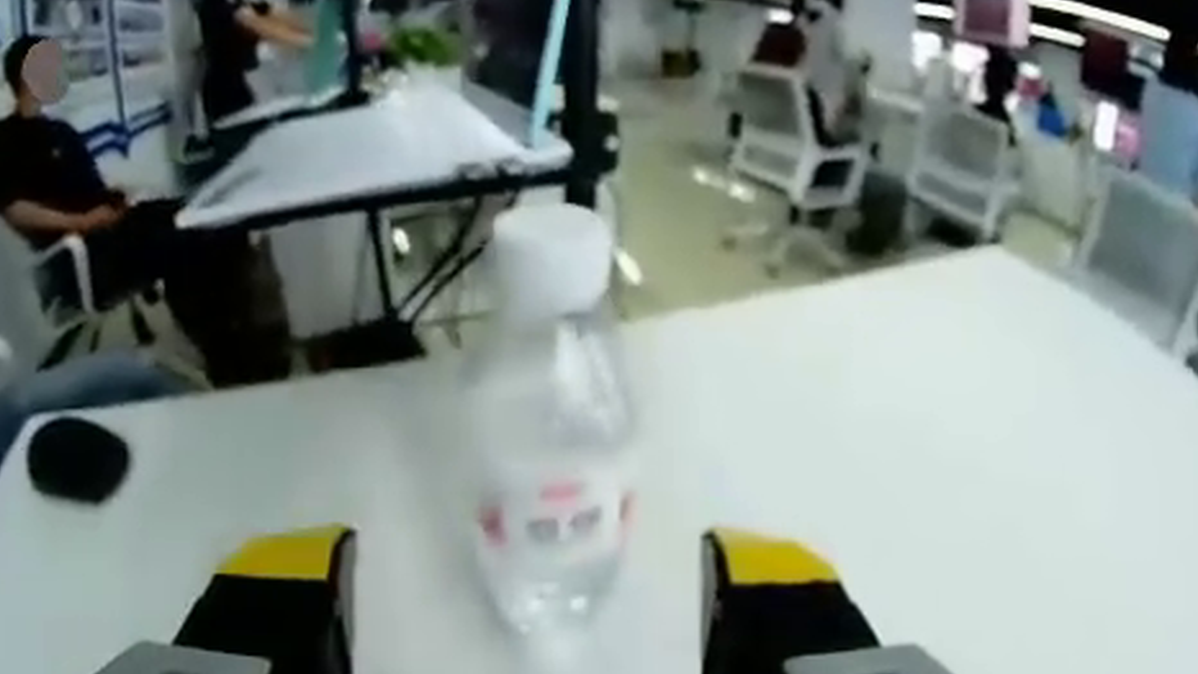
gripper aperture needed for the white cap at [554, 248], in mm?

It measures about 30 mm.

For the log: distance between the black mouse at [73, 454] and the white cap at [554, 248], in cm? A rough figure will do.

Around 35 cm.

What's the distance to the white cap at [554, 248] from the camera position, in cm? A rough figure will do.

14 cm, roughly.

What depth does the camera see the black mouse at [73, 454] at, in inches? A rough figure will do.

Close to 10 in.

